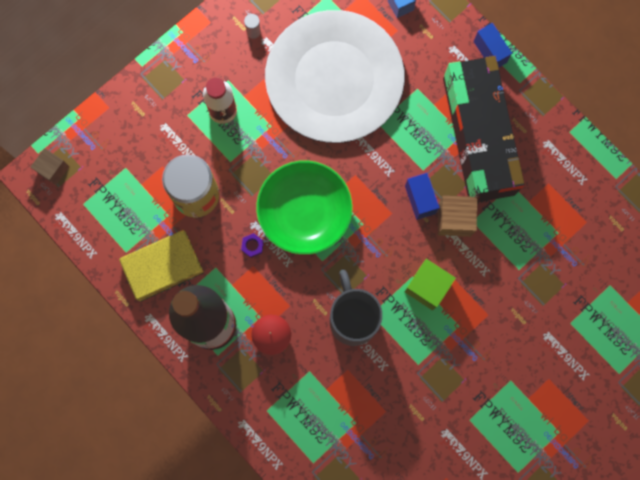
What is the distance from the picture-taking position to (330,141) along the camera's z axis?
1.45m

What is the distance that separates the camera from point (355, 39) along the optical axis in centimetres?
149.3

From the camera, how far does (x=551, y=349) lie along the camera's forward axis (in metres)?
1.41

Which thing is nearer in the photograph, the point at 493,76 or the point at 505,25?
the point at 493,76

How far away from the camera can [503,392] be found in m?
1.40

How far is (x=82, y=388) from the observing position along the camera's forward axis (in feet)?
7.39

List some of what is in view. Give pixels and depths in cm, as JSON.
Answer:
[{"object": "cube", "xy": [429, 284], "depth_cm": 137.3}, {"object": "bottle", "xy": [202, 317], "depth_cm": 118.2}]

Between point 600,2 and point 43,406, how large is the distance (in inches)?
70.54

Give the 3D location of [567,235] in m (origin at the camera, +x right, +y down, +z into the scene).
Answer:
(0.392, -0.007, 1.442)

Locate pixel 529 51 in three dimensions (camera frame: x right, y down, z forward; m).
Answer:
(0.558, -0.502, 2.421)

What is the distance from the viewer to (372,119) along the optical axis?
4.791 ft

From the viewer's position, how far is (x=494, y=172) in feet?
4.55

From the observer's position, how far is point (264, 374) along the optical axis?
55.11 inches

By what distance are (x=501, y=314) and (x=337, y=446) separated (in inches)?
12.83

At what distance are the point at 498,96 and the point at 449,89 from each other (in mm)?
83

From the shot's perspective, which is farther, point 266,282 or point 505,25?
point 505,25

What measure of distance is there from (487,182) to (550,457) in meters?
0.43

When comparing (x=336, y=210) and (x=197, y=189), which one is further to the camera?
(x=336, y=210)
